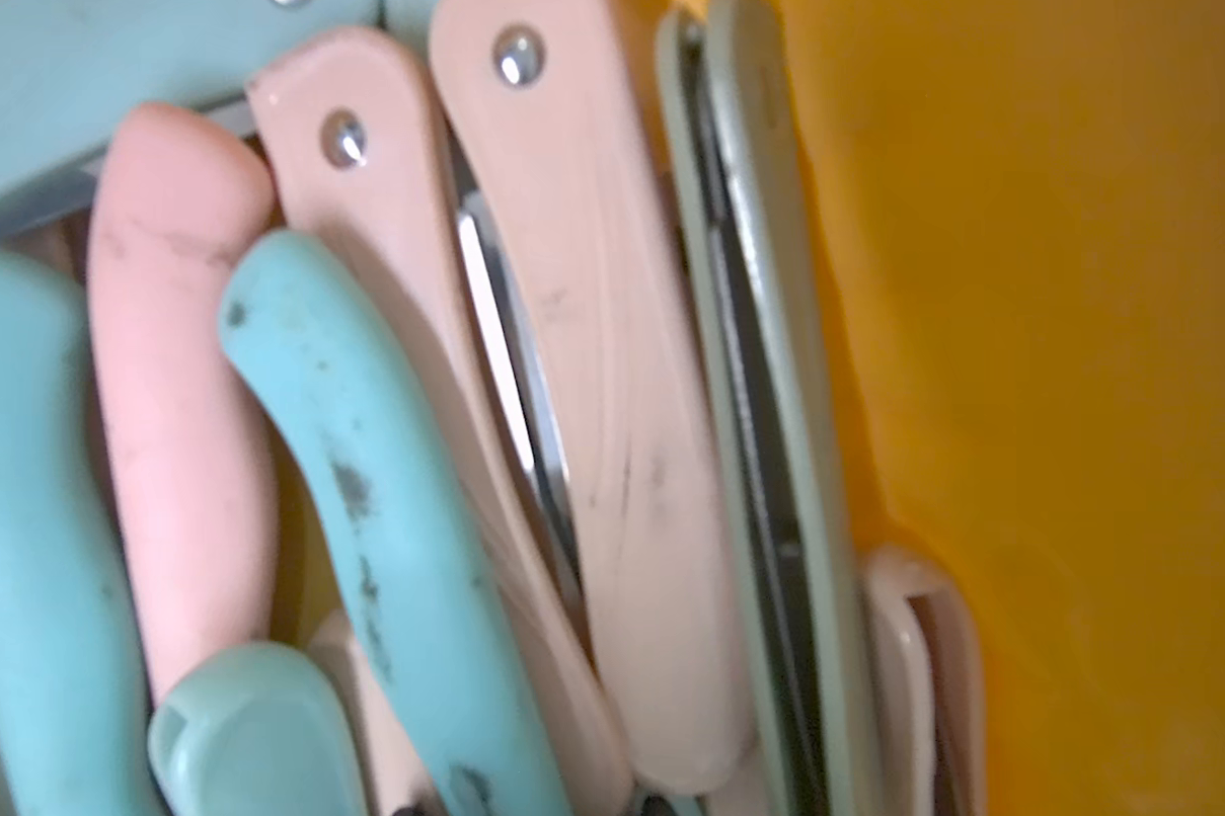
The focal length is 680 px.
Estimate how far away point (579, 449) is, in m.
0.081
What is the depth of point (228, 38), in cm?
7.8
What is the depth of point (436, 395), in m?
0.079
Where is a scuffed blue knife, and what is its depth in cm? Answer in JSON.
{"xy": [388, 547], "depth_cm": 7.6}
